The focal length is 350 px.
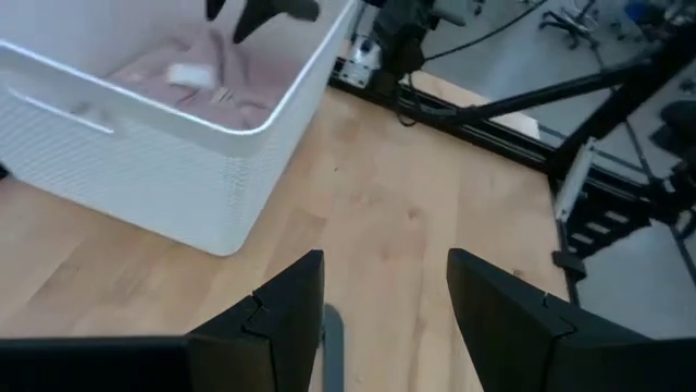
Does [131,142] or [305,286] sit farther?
[131,142]

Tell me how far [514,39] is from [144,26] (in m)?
3.819

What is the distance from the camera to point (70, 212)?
1.241 ft

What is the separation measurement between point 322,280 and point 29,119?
1.009ft

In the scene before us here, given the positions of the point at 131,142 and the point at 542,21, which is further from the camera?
the point at 542,21

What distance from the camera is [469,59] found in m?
2.953

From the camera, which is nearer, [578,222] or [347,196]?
[347,196]

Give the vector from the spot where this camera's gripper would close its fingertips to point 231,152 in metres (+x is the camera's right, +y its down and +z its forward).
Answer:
(-0.092, -0.051, 0.131)

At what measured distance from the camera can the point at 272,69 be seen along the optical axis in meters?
0.579

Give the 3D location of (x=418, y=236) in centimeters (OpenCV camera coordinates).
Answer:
(9.6, 5.3, 50.1)

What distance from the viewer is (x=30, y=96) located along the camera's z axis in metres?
0.252

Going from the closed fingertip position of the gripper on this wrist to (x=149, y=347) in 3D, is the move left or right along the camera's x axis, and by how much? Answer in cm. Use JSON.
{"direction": "left", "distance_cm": 3.1}

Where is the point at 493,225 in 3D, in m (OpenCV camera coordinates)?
(0.227, 0.042, 0.559)

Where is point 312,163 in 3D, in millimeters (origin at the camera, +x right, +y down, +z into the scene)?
(-57, -53, 525)

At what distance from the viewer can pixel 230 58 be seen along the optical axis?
57.6cm

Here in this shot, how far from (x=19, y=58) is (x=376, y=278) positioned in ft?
1.237

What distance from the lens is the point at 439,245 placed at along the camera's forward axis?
50.3cm

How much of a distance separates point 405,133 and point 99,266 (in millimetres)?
487

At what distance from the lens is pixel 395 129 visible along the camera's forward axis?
63.3 cm

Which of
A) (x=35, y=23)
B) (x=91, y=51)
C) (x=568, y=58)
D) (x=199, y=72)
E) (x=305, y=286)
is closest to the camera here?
(x=305, y=286)

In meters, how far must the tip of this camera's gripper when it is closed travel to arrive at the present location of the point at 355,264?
0.342

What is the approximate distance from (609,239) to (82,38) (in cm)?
98.0

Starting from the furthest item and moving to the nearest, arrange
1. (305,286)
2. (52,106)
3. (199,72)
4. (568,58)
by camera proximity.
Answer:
(568,58)
(199,72)
(52,106)
(305,286)

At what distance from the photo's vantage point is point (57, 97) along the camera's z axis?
245 millimetres

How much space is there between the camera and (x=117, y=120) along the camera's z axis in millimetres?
240

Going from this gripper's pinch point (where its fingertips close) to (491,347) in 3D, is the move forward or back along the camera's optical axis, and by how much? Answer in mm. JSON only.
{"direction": "back", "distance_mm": 30}

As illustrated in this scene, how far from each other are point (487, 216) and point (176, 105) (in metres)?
0.502
